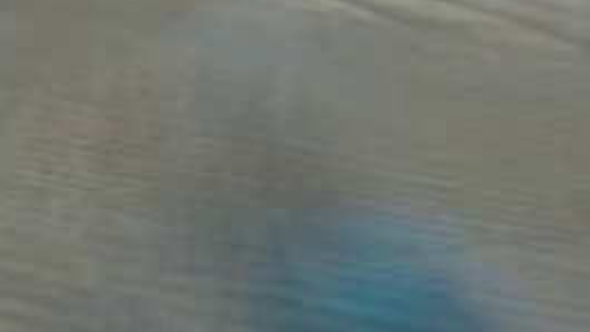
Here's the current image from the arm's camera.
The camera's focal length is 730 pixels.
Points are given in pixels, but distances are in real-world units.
Q: how far apart the spot at pixel [106, 77] and the spot at pixel [265, 256]
A: 9.1 centimetres
Q: Which object lies further away from the lens, the spot at pixel [494, 117] or the spot at pixel [117, 211]?
A: the spot at pixel [494, 117]
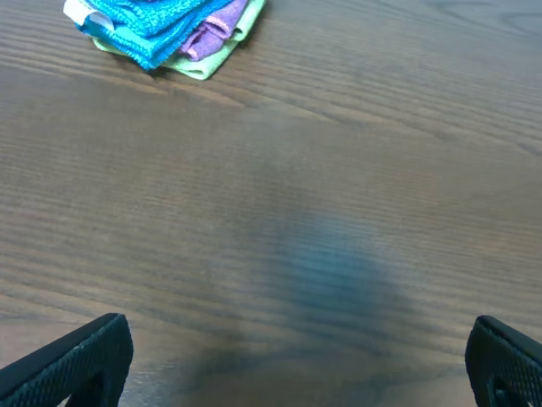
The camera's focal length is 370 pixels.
Q: how far apart the spot at pixel [176, 132] and the spot at pixel [87, 175]
A: 6.7 centimetres
Q: Which object lies further away from the lens, the spot at pixel [472, 362] or the spot at pixel [87, 175]?
A: the spot at pixel [87, 175]
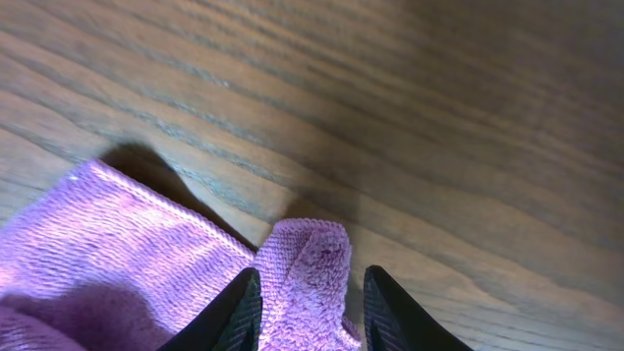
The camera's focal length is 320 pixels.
Q: how far apart the spot at pixel [249, 65] and the spot at pixel [37, 107]
A: 8.4 centimetres
